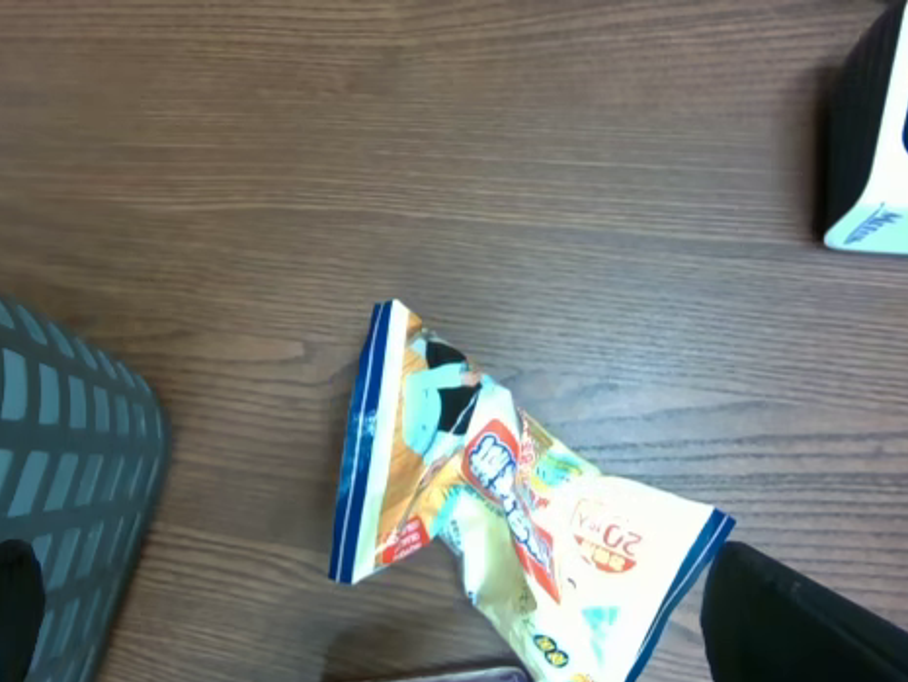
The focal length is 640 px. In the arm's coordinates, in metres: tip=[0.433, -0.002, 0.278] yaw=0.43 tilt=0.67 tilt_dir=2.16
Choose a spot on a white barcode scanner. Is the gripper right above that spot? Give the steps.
White barcode scanner: pixel (903, 206)
Where the gripper would land: (415, 516)
Error right in the image: about 0.238 m
Error up in the image: about 0.148 m
Image right, in the arm's axes = (cos(yaw), sin(yaw)) = (cos(0.43), sin(0.43)) = (0.909, 0.417)
Image up, in the arm's axes = (-sin(yaw), cos(yaw)) = (-0.417, 0.909)
Move = error right * image right + error up * image up = 0.238 * (0.909, 0.417) + 0.148 * (-0.417, 0.909) = (0.155, 0.234) m
Goal = tip + move = (0.433, -0.002) + (0.155, 0.234) = (0.588, 0.232) m
Distance to move = sqrt(0.155^2 + 0.234^2) = 0.281 m
Lined up (within 0.02 m)? 0.281 >= 0.02, so no
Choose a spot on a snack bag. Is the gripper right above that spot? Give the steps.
Snack bag: pixel (586, 548)
Where the gripper would land: (415, 516)
Error right in the image: about 0.084 m
Error up in the image: about -0.016 m
Image right, in the arm's axes = (cos(yaw), sin(yaw)) = (cos(0.43), sin(0.43)) = (0.909, 0.417)
Image up, in the arm's axes = (-sin(yaw), cos(yaw)) = (-0.417, 0.909)
Move = error right * image right + error up * image up = 0.084 * (0.909, 0.417) + (-0.016) * (-0.417, 0.909) = (0.083, 0.020) m
Goal = tip + move = (0.433, -0.002) + (0.083, 0.020) = (0.516, 0.018) m
Distance to move = sqrt(0.083^2 + 0.020^2) = 0.085 m
Lined up (within 0.02 m)? 0.085 >= 0.02, so no
